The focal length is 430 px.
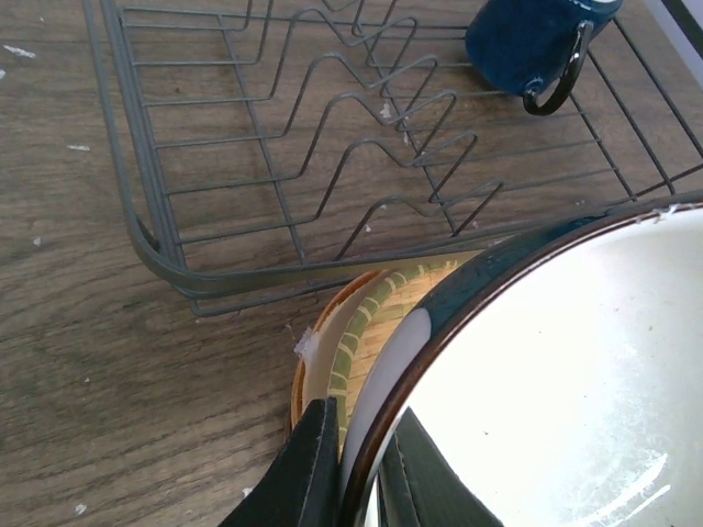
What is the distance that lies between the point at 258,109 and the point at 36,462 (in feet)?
0.753

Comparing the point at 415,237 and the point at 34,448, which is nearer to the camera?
the point at 34,448

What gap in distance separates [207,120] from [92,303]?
0.132m

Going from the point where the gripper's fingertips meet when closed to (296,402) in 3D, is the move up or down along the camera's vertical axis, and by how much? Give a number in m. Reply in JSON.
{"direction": "down", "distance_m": 0.026}

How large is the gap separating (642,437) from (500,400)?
45mm

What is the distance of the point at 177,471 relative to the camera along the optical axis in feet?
0.641

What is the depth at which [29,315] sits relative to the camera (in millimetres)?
198

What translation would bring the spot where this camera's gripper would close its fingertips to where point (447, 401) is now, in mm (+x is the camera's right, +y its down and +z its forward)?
(21, -3, 5)

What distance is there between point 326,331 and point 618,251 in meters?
0.137

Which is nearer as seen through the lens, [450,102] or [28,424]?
[28,424]

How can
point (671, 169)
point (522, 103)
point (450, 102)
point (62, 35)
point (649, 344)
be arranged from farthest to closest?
point (671, 169) > point (522, 103) > point (450, 102) > point (62, 35) > point (649, 344)

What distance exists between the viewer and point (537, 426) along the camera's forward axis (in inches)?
4.42

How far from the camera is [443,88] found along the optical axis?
0.367 metres

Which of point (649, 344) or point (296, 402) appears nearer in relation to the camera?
point (649, 344)

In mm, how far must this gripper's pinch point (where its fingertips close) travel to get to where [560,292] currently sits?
55

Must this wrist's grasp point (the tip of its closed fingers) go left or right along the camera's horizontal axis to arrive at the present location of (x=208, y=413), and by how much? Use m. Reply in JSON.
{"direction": "left", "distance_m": 0.073}

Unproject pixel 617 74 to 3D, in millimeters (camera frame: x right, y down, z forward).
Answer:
(301, -222, 490)

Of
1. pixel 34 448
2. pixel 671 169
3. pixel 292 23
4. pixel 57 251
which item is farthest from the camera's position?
pixel 671 169

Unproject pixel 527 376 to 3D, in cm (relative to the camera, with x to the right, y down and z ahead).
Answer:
(4.3, 2.7, 10.8)

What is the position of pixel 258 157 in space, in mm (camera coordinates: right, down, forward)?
(-62, -70, 275)

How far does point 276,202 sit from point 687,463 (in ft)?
0.742

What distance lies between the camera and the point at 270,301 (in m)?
0.241

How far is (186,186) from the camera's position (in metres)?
0.250

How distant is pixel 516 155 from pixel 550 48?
0.083 metres

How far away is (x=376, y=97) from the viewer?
33.4cm

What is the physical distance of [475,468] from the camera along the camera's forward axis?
107 millimetres

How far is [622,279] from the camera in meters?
0.102
